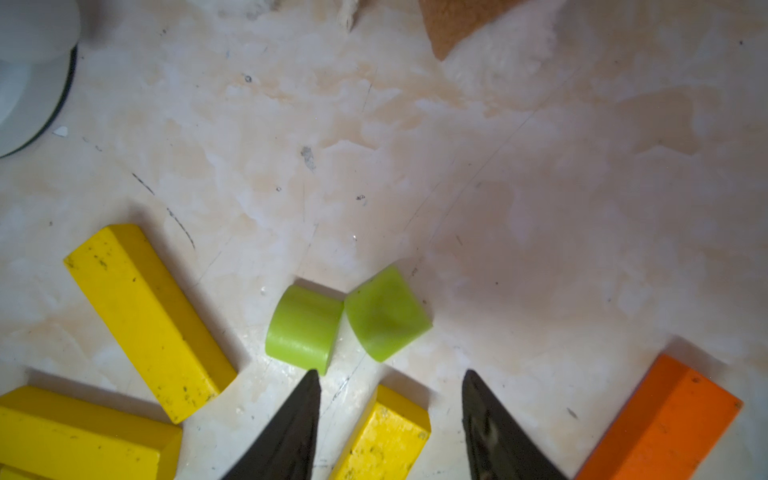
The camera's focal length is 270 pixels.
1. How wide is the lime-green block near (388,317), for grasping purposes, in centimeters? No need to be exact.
3 cm
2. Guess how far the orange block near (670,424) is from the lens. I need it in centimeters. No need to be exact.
The camera is 13 cm from the orange block near (670,424).
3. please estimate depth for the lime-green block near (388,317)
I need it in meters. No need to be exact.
Roughly 0.12 m.
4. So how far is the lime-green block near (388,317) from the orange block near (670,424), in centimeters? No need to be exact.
Around 14 cm.
